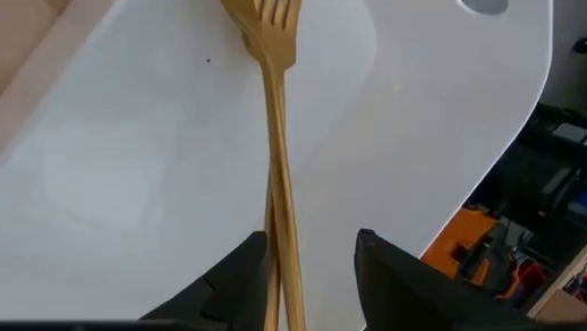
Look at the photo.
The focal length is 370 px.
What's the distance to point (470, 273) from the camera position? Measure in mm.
I'd say 1945 millimetres.
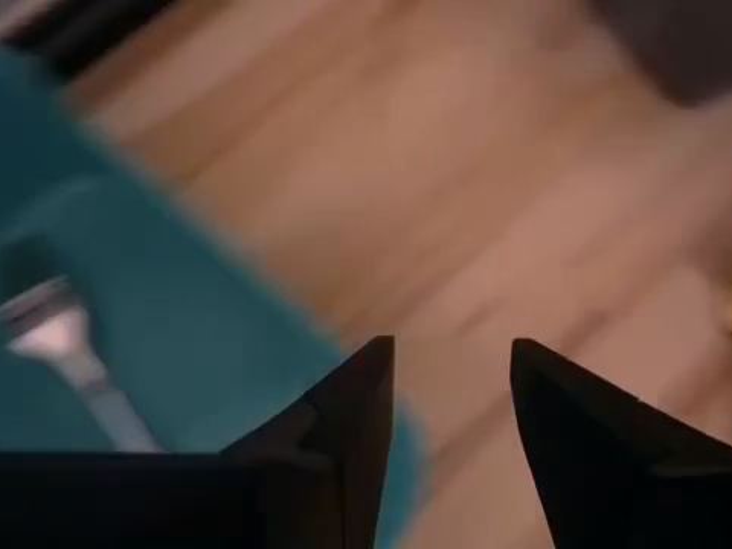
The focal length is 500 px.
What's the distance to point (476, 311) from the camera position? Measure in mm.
I'd say 230 millimetres.
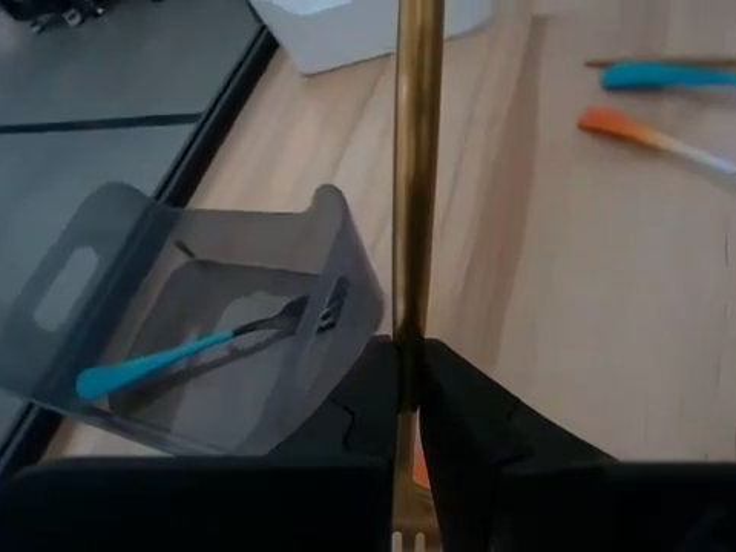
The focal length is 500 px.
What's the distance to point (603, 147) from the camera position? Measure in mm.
I'd say 296 millimetres.
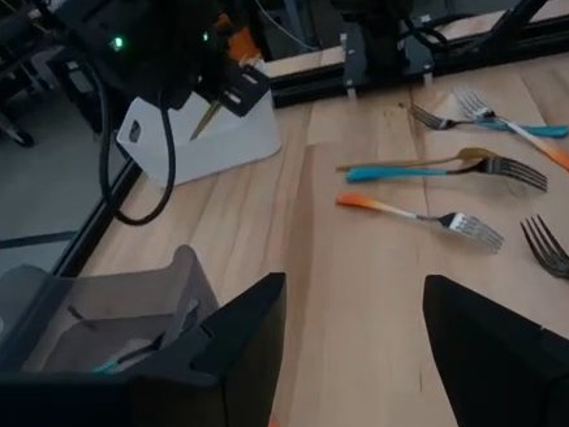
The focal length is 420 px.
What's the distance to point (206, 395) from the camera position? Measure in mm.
I'd say 53 millimetres.
